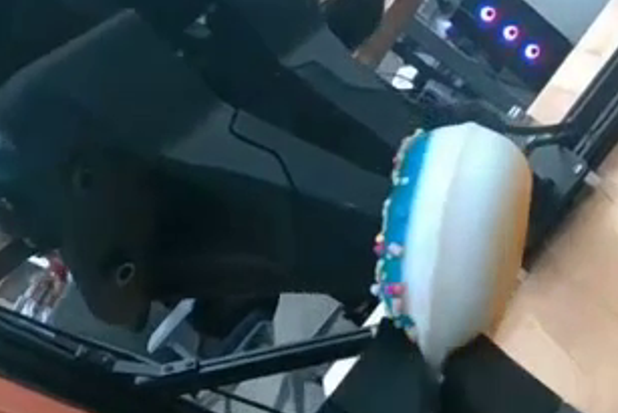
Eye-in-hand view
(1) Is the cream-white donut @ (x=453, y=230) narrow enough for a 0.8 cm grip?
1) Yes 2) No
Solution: 2
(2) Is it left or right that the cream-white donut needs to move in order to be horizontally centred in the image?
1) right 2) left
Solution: 2
